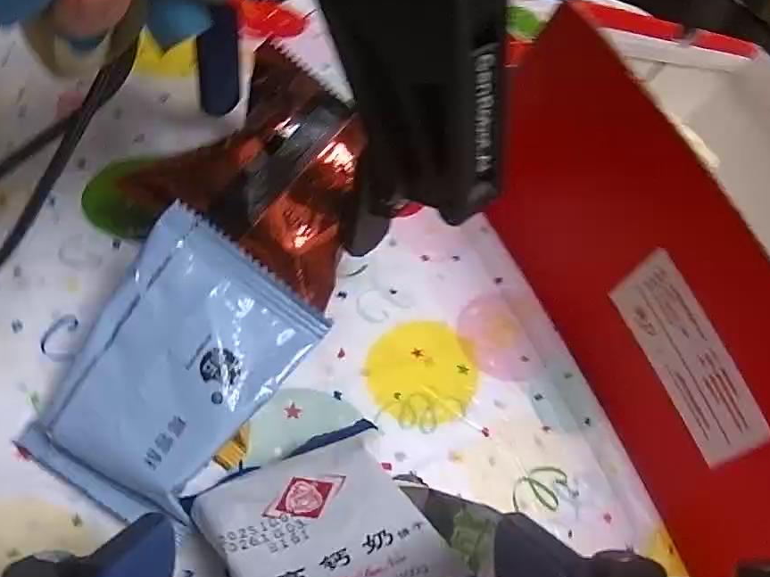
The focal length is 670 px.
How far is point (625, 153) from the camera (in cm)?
21.9
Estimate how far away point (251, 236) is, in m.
0.207
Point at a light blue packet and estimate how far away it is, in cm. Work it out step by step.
Pixel: (202, 332)
Opposite edges: (95, 322), (238, 428)
Apparent size = √((238 - 95)² + (428 - 322)²) = 178 px
Actual size ≈ 5.1 cm
Depth = focal length × actual size / apparent size = 670 × 5.1 / 178 = 19.2 cm
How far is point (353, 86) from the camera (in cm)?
16.2
